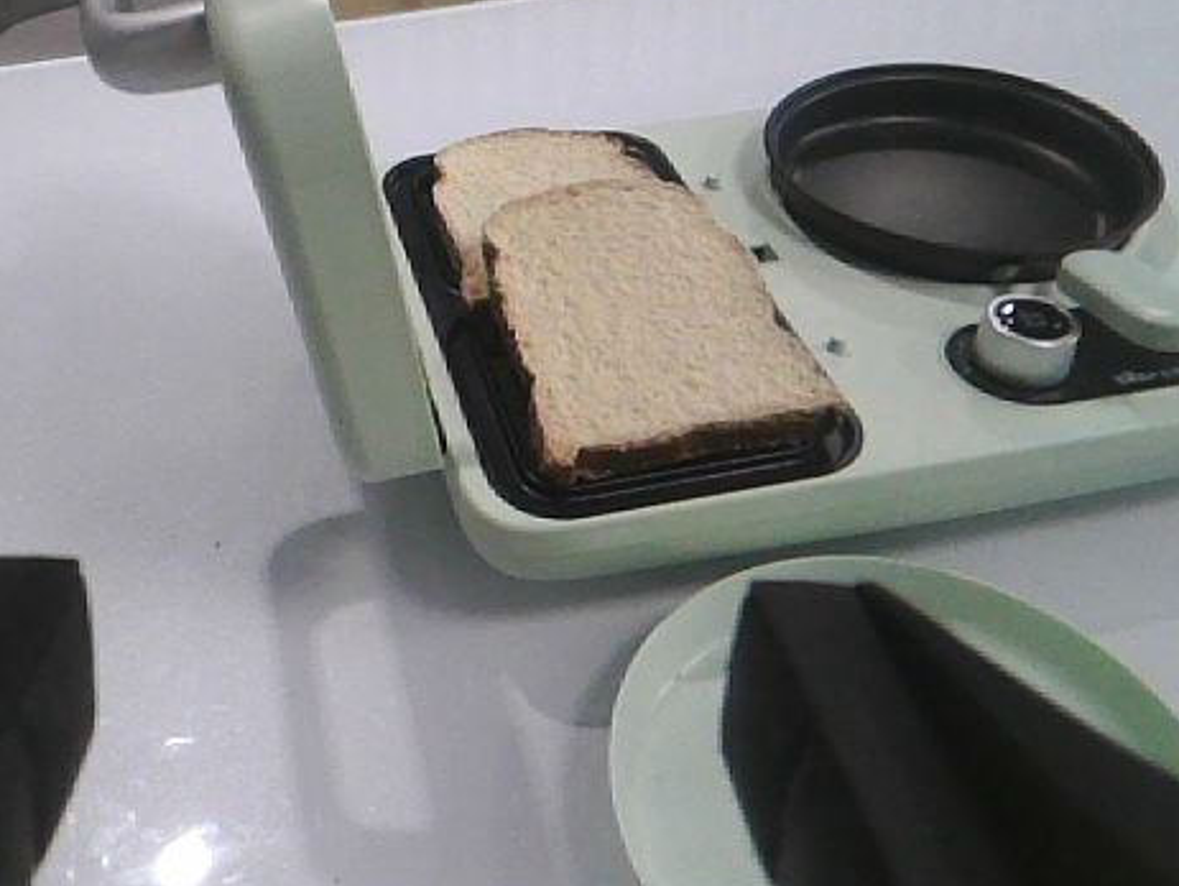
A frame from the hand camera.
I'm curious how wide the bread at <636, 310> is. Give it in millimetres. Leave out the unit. 99
